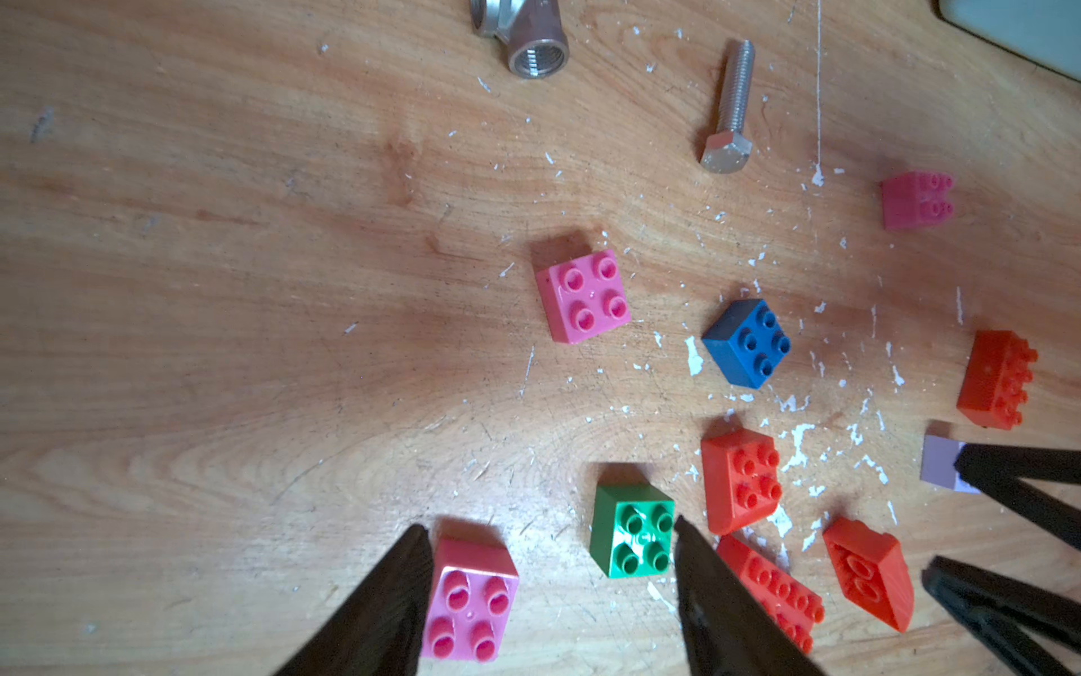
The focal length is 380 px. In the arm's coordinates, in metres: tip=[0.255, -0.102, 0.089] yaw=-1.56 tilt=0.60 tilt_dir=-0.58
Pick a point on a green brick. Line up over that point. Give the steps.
Green brick: at (632, 510)
Going straight down, the gripper lands at: (485, 455)
Gap right in the picture ≈ 0.062 m
Gap up in the picture ≈ -0.024 m
Picture right, in the arm's axes = (cos(yaw), sin(yaw)) = (cos(-1.56), sin(-1.56)) = (0.011, -1.000)
Picture up, in the arm's axes = (-sin(yaw), cos(yaw)) = (1.000, 0.011)
Move = gap right × picture right + gap up × picture up = 0.062 × (0.011, -1.000) + (-0.024) × (1.000, 0.011) = (-0.023, -0.062) m
Goal = tip + move = (0.255, -0.102) + (-0.023, -0.062) = (0.232, -0.164) m
Distance to move = √((-0.023)² + (-0.062)²) = 0.066 m
Already lined up (within 0.02 m)? 0.066 ≥ 0.02, so no
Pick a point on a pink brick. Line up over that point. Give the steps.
Pink brick: at (583, 294)
Going straight down, the gripper lands at: (485, 455)
Gap right in the picture ≈ 0.038 m
Gap up in the picture ≈ 0.065 m
Picture right, in the arm's axes = (cos(yaw), sin(yaw)) = (cos(-1.56), sin(-1.56)) = (0.011, -1.000)
Picture up, in the arm's axes = (-sin(yaw), cos(yaw)) = (1.000, 0.011)
Move = gap right × picture right + gap up × picture up = 0.038 × (0.011, -1.000) + 0.065 × (1.000, 0.011) = (0.065, -0.037) m
Goal = tip + move = (0.255, -0.102) + (0.065, -0.037) = (0.320, -0.139) m
Distance to move = √(0.065² + (-0.037)²) = 0.075 m
Already lined up (within 0.02 m)? 0.075 ≥ 0.02, so no
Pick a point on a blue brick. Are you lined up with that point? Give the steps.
Blue brick: at (749, 343)
Going straight down, the gripper lands at: (485, 455)
Gap right in the picture ≈ 0.131 m
Gap up in the picture ≈ 0.045 m
Picture right, in the arm's axes = (cos(yaw), sin(yaw)) = (cos(-1.56), sin(-1.56)) = (0.011, -1.000)
Picture up, in the arm's axes = (-sin(yaw), cos(yaw)) = (1.000, 0.011)
Move = gap right × picture right + gap up × picture up = 0.131 × (0.011, -1.000) + 0.045 × (1.000, 0.011) = (0.046, -0.131) m
Goal = tip + move = (0.255, -0.102) + (0.046, -0.131) = (0.301, -0.233) m
Distance to move = √(0.046² + (-0.131)²) = 0.139 m
Lined up (within 0.02 m)? 0.139 ≥ 0.02, so no
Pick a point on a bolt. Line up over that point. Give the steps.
Bolt: at (726, 153)
Going straight down, the gripper lands at: (485, 455)
Gap right in the picture ≈ 0.117 m
Gap up in the picture ≈ 0.134 m
Picture right, in the arm's axes = (cos(yaw), sin(yaw)) = (cos(-1.56), sin(-1.56)) = (0.011, -1.000)
Picture up, in the arm's axes = (-sin(yaw), cos(yaw)) = (1.000, 0.011)
Move = gap right × picture right + gap up × picture up = 0.117 × (0.011, -1.000) + 0.134 × (1.000, 0.011) = (0.135, -0.116) m
Goal = tip + move = (0.255, -0.102) + (0.135, -0.116) = (0.390, -0.218) m
Distance to move = √(0.135² + (-0.116)²) = 0.178 m
Already lined up (within 0.02 m)? 0.178 ≥ 0.02, so no
